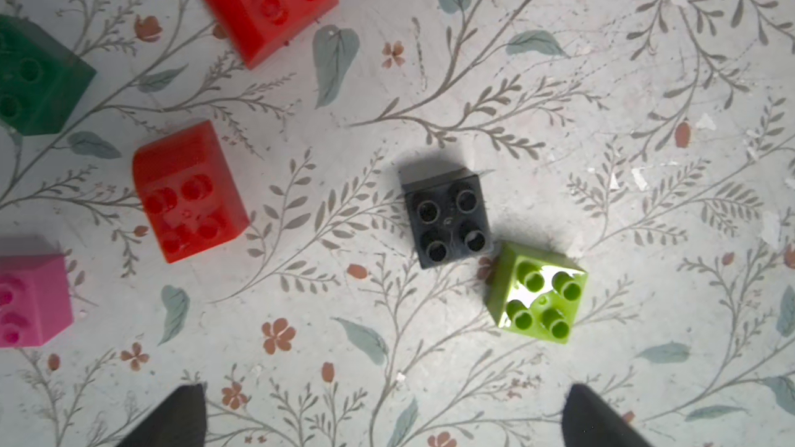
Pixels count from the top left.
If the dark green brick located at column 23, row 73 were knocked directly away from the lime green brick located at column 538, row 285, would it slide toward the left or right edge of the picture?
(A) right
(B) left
(B) left
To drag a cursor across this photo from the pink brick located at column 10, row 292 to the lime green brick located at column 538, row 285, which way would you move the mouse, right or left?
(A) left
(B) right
(B) right
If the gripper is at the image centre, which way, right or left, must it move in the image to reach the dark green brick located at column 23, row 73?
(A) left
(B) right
(A) left
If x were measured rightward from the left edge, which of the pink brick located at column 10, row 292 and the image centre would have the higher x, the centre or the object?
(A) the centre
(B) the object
(A) the centre
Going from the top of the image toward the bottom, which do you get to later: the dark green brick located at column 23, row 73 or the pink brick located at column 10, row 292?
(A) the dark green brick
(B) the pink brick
(B) the pink brick
